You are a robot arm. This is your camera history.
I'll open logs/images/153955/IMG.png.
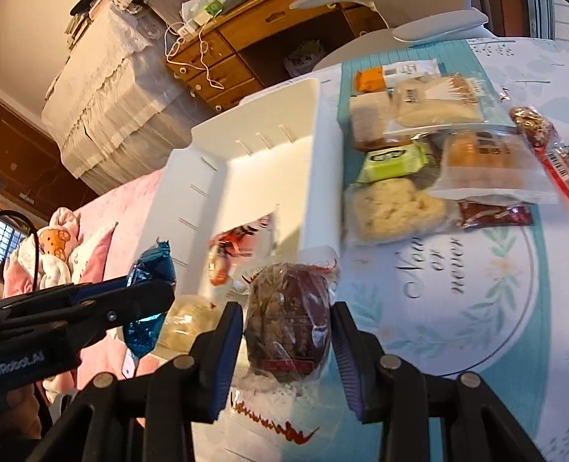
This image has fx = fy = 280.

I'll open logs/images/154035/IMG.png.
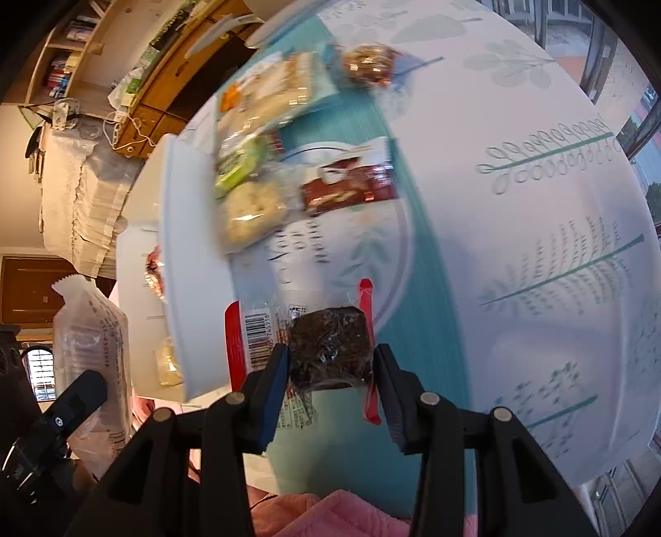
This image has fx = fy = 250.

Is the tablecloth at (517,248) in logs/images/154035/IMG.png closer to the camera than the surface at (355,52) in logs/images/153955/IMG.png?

yep

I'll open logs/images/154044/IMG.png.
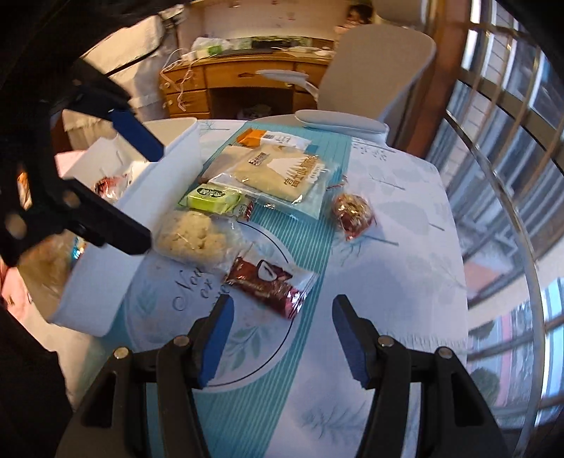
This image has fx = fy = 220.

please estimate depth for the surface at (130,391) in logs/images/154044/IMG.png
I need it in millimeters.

approximately 40 mm

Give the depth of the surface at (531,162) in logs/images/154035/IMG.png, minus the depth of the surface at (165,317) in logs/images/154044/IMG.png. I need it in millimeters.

-65 mm

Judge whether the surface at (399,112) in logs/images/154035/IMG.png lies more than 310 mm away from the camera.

nope

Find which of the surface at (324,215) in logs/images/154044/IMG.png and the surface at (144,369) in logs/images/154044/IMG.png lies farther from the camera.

the surface at (324,215) in logs/images/154044/IMG.png

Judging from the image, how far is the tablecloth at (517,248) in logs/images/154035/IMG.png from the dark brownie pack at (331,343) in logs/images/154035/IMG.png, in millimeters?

approximately 138 mm

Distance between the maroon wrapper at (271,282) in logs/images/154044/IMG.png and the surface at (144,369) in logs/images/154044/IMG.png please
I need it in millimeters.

approximately 156 mm

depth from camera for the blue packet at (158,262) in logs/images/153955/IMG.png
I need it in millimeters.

approximately 142 mm

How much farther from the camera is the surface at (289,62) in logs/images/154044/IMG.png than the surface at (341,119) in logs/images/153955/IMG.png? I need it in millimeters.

373 mm

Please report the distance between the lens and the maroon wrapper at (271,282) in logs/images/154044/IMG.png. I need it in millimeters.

approximately 203 mm

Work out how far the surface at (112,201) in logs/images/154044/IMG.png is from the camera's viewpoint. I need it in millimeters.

approximately 225 mm

